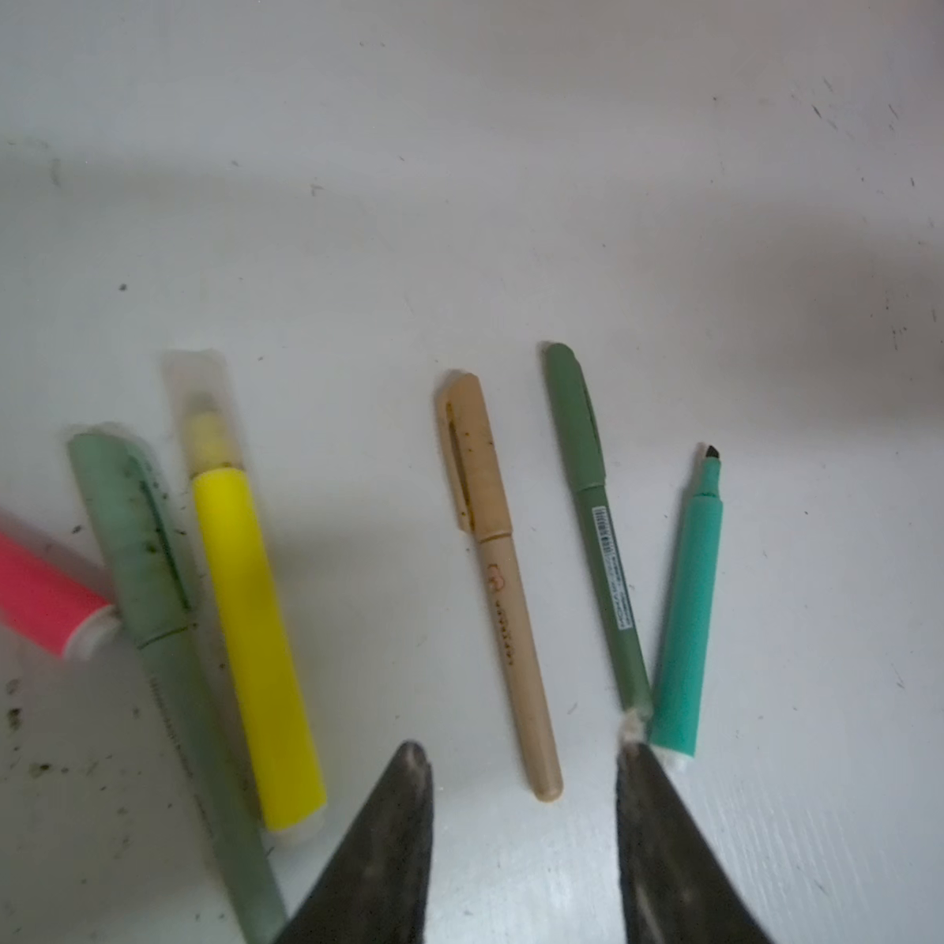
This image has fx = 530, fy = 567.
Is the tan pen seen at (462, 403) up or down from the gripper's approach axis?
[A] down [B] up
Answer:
B
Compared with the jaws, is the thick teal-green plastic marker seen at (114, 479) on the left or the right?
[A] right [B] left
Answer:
B
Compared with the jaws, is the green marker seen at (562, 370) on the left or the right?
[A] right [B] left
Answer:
A
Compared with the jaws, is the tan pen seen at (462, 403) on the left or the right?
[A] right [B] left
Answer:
B
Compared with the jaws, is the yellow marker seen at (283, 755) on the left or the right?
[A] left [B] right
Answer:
A
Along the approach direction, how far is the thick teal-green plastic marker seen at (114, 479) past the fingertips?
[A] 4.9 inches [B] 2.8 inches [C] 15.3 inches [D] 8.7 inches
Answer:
B
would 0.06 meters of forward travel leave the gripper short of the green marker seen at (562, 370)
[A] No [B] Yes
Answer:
B
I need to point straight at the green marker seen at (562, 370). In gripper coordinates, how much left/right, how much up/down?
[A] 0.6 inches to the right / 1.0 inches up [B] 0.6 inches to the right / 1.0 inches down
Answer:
A
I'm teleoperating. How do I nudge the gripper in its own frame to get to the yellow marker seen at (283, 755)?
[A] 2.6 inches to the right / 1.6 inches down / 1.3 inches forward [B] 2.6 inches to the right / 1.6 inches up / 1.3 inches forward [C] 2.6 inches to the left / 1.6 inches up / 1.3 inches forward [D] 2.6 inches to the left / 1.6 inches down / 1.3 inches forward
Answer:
D
